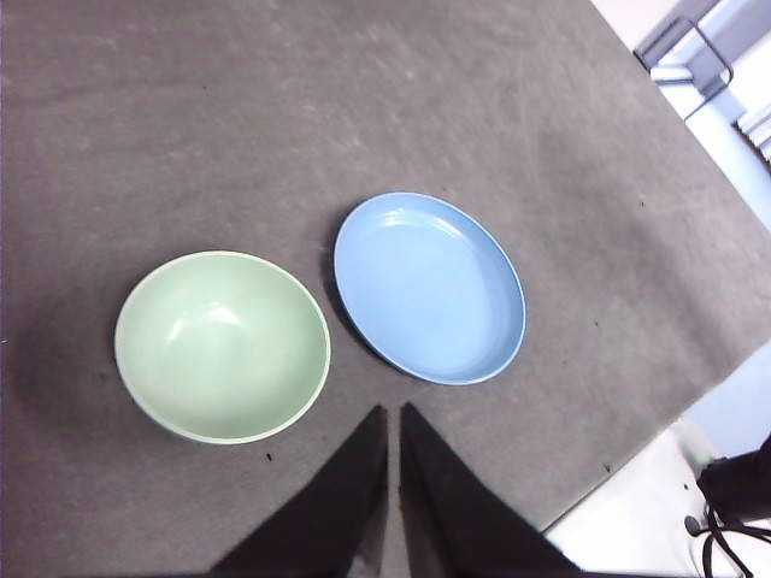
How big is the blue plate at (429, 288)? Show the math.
True span ≈ 19.9 cm
Edges: (370, 199), (489, 377)
Span in pixels = √((489 - 370)² + (377 - 199)²) = 214 px
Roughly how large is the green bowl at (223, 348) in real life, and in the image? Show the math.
True span ≈ 13.8 cm
Edges: (115, 348), (329, 348)
Span in pixels = 329 - 115 = 214 px
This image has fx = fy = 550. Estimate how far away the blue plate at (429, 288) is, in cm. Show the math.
Depth = focal length × true span / span in pixels = 550 × 19.9 / 214 = 51.1 cm
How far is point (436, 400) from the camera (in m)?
0.474
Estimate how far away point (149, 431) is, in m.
0.369
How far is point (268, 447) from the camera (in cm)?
39.8
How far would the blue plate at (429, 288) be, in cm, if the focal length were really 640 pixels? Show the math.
Depth = focal length × true span / span in pixels = 640 × 19.9 / 214 = 59.5 cm
